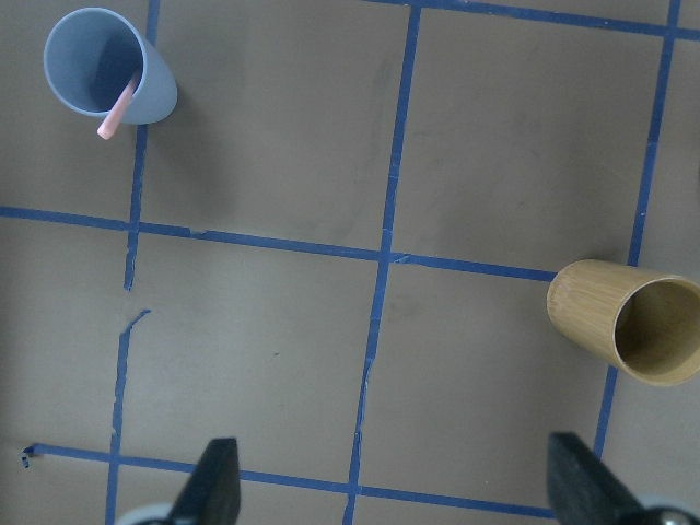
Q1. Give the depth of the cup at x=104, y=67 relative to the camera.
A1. Around 44.5 centimetres.

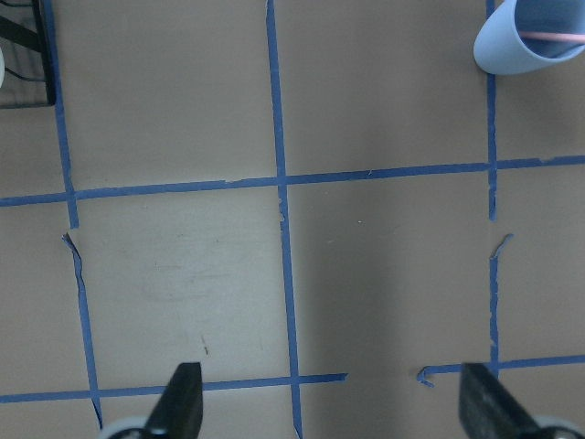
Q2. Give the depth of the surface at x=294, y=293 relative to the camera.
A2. Around 49.8 centimetres.

